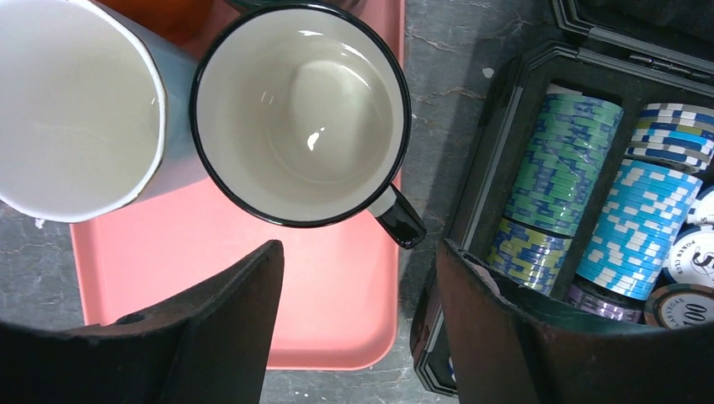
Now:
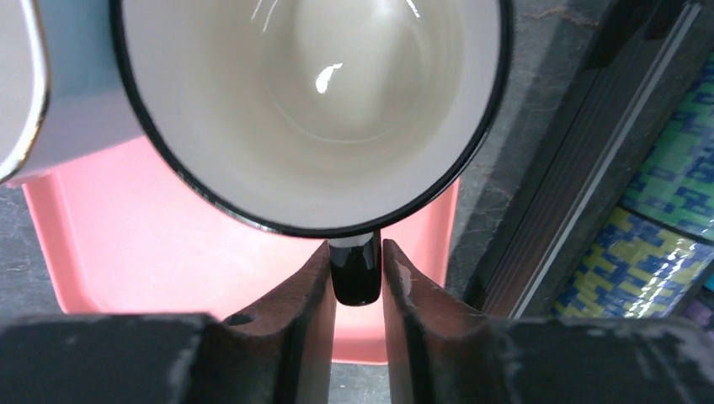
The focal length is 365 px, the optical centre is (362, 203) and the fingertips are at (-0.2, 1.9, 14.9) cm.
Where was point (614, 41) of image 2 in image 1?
[490, 108]
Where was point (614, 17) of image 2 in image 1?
[490, 92]
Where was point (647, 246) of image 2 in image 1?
[520, 241]
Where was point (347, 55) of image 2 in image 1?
[327, 121]
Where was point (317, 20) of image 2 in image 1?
[306, 101]
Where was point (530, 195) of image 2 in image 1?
[452, 218]
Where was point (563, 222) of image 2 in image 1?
[467, 229]
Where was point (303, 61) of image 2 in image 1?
[298, 129]
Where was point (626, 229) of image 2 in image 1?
[508, 231]
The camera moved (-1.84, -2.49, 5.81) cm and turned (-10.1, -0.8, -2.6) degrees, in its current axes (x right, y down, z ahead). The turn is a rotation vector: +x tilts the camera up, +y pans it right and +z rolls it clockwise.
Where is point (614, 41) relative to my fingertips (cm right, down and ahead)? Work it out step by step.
In image 1: (490, 108)
Lens distortion: small
With the camera's turn undone = (490, 108) rotated by (10.1, 0.8, 2.6) degrees = (510, 41)
Shift in x = 510 − 614 = -104 px
Pixels from centre = 510 − 362 = 148 px
Depth = (focal length × move right − pixels from centre × move ahead) ÷ shift = (365 × (-1.84) − 148 × 5.81) ÷ (-104) = (-671.6 − 859.88) ÷ (-104) = -1531.48 ÷ (-104) = 14.7 cm
Right of the camera ≈ 10.3 cm
Down from the camera ≈ -6.6 cm
From the fingertips = (right, down, depth) − fingertips = (10.3, -6.6, 14.7) − (-0.2, 1.9, 14.9) = (10.5, -8.5, -0.2) cm
Is that point where the fingertips would close? no
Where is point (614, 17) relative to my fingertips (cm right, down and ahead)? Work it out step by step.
In image 1: (490, 92)
Lens distortion: small
With the camera's turn undone = (490, 92) rotated by (10.1, 0.8, 2.6) degrees = (512, 23)
Shift in x = 512 − 614 = -102 px
Pixels from centre = 512 − 362 = 150 px
Depth = (focal length × move right − pixels from centre × move ahead) ÷ shift = (365 × (-1.84) − 150 × 5.81) ÷ (-102) = (-671.6 − 871.5) ÷ (-102) = -1543.1 ÷ (-102) = 15.1 cm
Right of the camera = (x − centre x) × depth ÷ focal length = (614 − 362) × 15.1 ÷ 365 = 10.4 cm
Down from the camera = (y − centre y) × depth ÷ focal length = (17 − 203) × 15.1 ÷ 365 = -7.7 cm
From the fingertips = (right, down, depth) − fingertips = (10.4, -7.7, 15.1) − (-0.2, 1.9, 14.9) = (10.6, -9.6, 0.2) cm
Is that point where the fingertips would close? no
